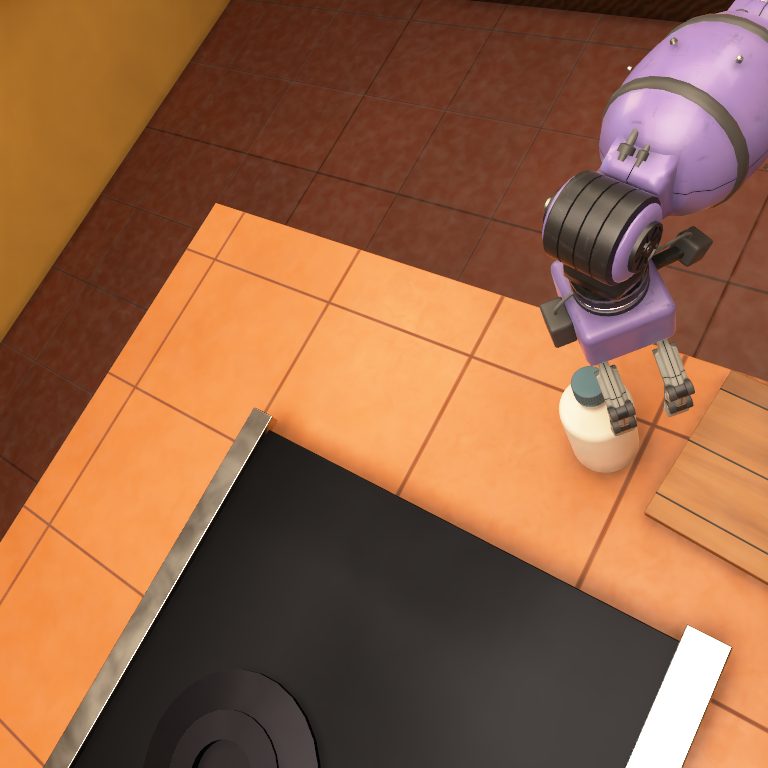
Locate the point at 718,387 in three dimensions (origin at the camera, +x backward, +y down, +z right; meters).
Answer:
(-0.938, 0.005, 0.439)

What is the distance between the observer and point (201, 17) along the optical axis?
10.146 ft

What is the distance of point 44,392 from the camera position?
2.67m

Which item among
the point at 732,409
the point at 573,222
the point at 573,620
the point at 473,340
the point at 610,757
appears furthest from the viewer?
the point at 473,340

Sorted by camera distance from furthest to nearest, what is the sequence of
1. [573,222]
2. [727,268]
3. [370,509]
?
[727,268]
[370,509]
[573,222]

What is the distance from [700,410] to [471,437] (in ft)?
1.01

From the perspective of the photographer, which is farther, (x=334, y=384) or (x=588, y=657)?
(x=334, y=384)

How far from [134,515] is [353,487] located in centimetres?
42.0

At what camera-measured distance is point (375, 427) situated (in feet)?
3.59

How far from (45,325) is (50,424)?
0.45 meters

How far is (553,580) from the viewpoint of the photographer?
87.2 centimetres

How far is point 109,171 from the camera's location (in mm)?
2991

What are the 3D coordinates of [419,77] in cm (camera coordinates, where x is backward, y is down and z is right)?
(-259.6, -111.4, 12.9)

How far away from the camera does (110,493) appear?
4.031ft

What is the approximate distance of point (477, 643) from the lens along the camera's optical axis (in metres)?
0.88

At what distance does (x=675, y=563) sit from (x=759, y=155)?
531 millimetres

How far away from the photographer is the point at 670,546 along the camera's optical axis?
0.89 meters

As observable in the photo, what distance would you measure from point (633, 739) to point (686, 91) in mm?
659

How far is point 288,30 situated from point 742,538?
2.81 meters

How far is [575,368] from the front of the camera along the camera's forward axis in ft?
3.34

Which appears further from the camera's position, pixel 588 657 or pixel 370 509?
pixel 370 509

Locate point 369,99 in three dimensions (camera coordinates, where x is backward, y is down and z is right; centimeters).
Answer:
(-264.4, -105.3, -5.4)

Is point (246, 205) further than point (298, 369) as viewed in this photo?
Yes
